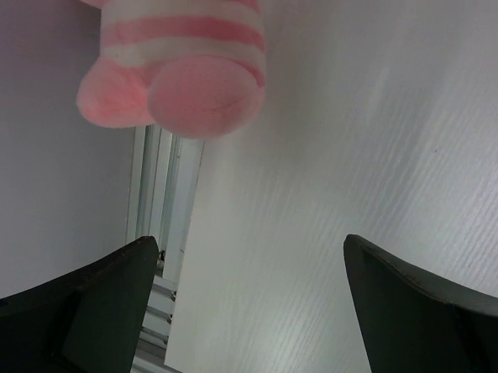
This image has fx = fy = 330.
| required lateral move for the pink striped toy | left |
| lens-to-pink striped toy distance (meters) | 0.134 |
